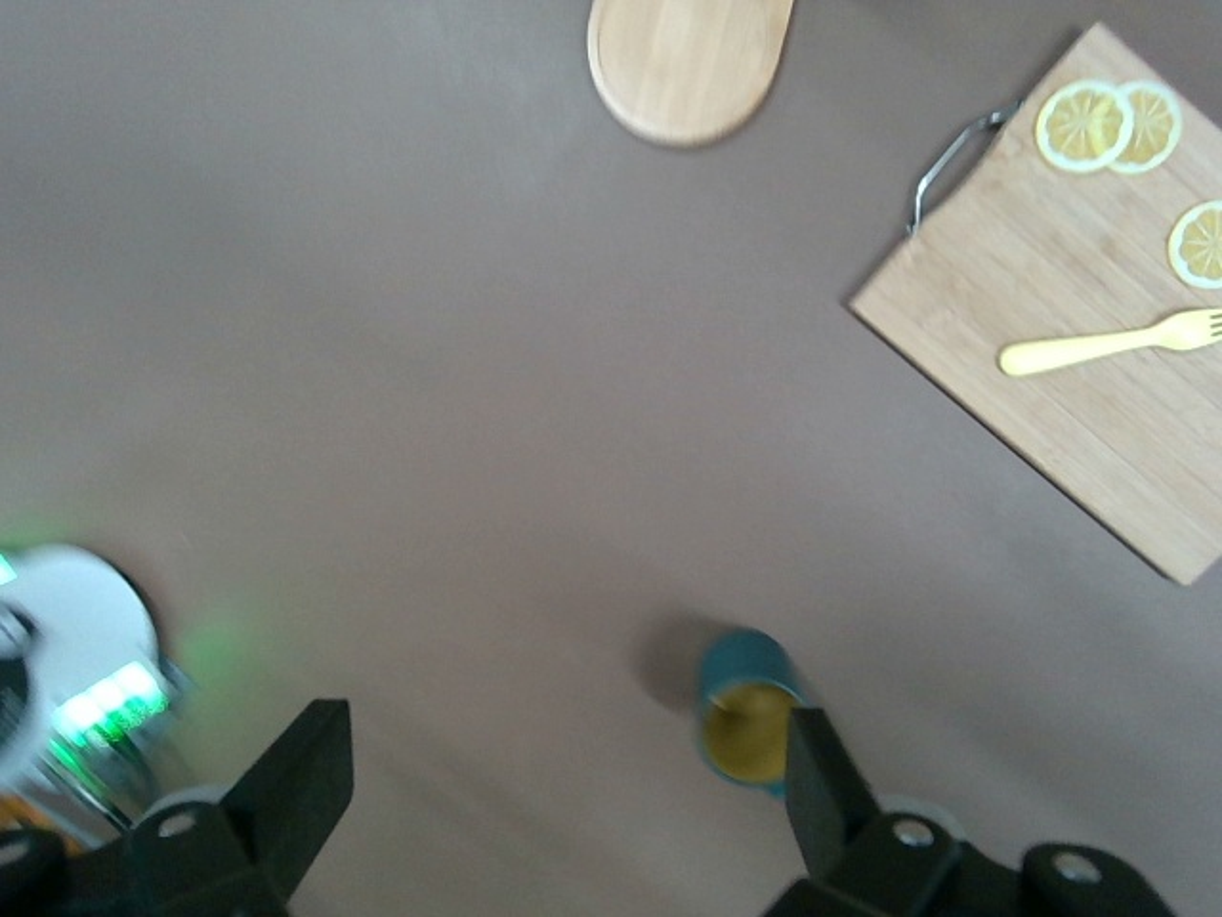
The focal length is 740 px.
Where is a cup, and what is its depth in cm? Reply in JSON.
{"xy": [749, 707], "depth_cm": 58.2}
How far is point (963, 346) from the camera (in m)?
0.53
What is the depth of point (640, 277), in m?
0.56
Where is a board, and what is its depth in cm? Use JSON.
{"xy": [1072, 327], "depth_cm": 52.3}
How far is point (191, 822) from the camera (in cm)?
10.6
